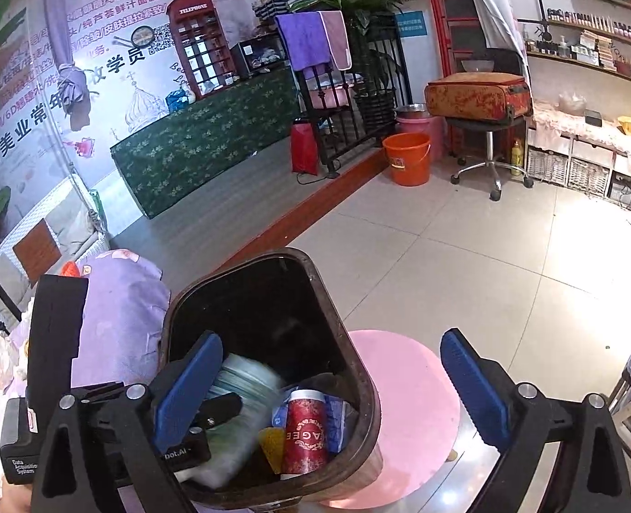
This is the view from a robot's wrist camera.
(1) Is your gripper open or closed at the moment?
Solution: Open
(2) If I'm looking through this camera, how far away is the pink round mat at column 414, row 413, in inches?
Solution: about 15.8 in
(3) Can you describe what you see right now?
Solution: I see my gripper over a dark bin with a few items in it, in a tiled room with a raised platform, a wheeled chair and shelves along the wall.
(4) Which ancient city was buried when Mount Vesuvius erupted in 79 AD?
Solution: Pompeii was buried by the eruption.
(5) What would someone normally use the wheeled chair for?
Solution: Sitting on
